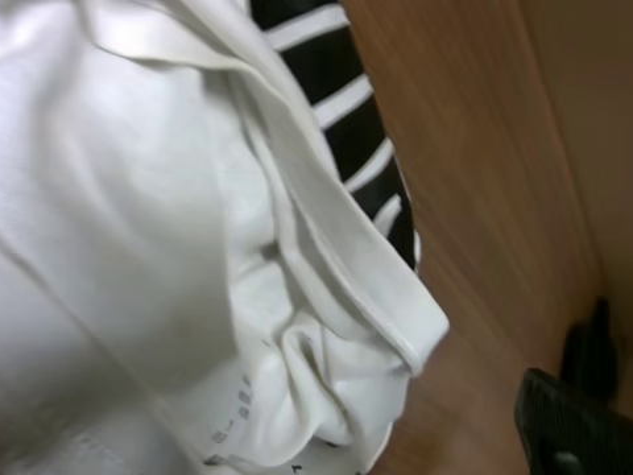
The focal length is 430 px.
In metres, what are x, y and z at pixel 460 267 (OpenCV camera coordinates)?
(0.112, 0.023, 0.332)

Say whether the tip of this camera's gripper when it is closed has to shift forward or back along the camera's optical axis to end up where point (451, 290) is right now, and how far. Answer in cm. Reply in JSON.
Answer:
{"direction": "forward", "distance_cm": 23.0}

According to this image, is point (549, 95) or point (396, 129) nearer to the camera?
point (396, 129)

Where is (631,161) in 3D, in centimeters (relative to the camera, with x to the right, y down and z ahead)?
(34.0, -8.2, 46.0)

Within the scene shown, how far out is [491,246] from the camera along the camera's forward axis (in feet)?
1.20

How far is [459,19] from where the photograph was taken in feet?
0.97

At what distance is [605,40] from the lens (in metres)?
0.36

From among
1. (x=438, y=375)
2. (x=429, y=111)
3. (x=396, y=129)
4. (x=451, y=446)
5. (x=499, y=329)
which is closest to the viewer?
(x=396, y=129)

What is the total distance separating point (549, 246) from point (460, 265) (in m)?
0.20

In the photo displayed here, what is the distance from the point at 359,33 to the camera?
0.23 m

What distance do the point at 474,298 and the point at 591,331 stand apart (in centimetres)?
36.5

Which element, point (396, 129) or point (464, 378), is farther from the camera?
point (464, 378)

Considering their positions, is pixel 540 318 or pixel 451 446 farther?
pixel 540 318

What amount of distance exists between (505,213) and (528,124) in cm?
8.8

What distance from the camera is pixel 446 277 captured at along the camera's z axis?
31.7 cm

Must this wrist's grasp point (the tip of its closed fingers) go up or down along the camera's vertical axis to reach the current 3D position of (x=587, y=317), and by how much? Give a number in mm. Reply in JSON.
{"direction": "down", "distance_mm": 81}

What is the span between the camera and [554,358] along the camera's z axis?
52.3 centimetres

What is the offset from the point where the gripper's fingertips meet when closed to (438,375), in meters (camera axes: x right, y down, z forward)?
(0.094, 0.070, 0.228)

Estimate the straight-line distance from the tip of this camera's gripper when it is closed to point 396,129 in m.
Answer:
0.20

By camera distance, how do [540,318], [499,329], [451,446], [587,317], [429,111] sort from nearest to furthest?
[429,111] → [451,446] → [499,329] → [540,318] → [587,317]

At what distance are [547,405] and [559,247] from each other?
475 mm

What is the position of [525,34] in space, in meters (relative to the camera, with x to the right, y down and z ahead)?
(0.182, -0.176, 0.371)

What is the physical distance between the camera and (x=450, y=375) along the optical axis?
1.106ft

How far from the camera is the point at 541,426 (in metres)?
0.09

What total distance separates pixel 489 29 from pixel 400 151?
0.490ft

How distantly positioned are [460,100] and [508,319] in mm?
218

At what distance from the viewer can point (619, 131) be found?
43.2 centimetres
